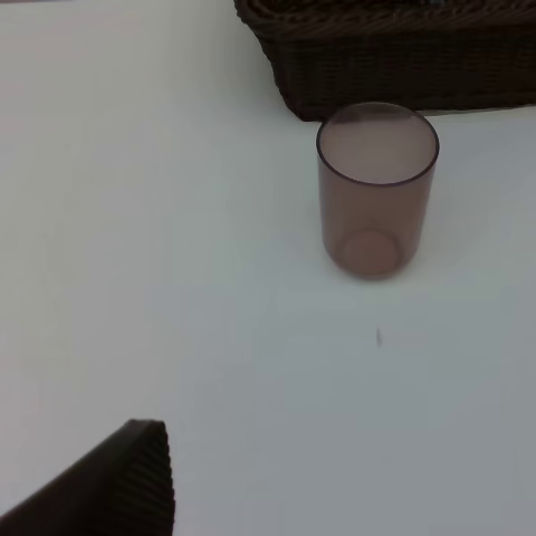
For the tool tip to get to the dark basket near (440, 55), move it 0.05 m right, 0.03 m up and 0.40 m forward.
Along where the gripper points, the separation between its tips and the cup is 0.29 m.
